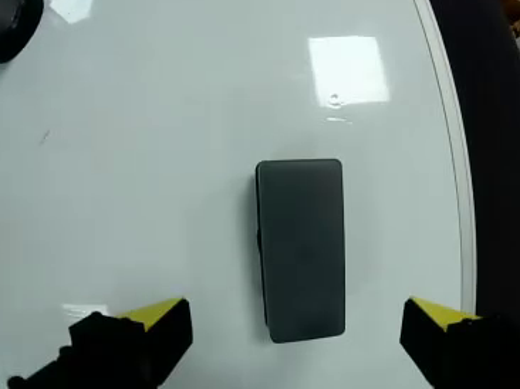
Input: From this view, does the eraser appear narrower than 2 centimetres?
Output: No.
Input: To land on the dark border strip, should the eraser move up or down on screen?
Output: up
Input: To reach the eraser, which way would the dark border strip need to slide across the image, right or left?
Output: left
